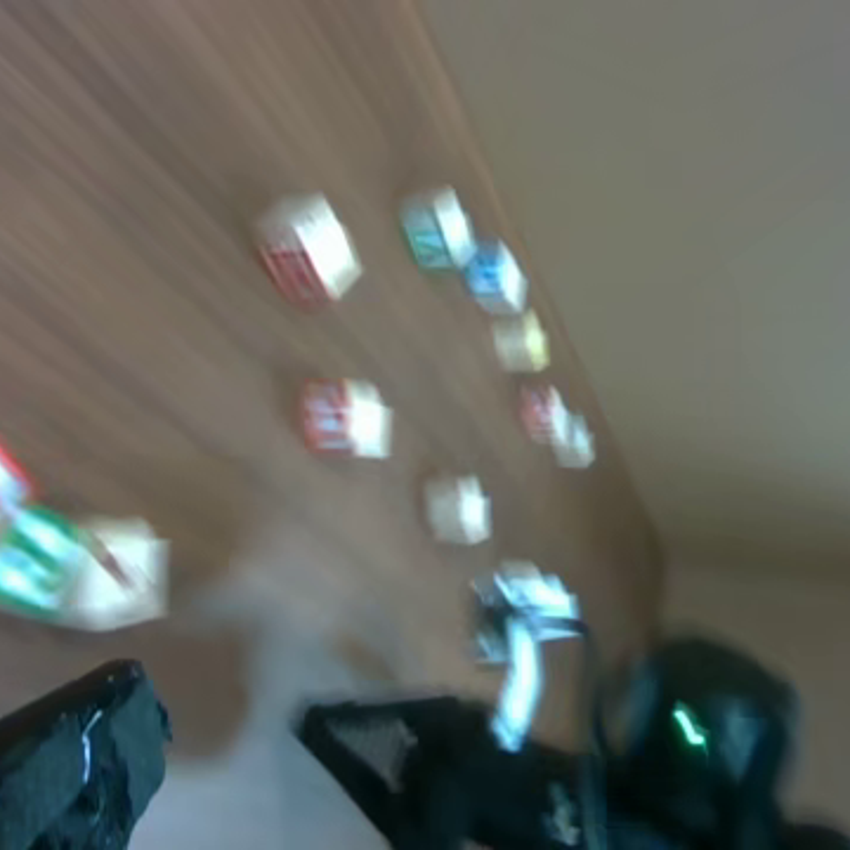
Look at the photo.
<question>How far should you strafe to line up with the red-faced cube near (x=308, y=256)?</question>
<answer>4.2 inches to the left, approximately.</answer>
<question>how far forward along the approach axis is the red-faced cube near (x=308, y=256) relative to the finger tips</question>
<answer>11.5 inches.</answer>
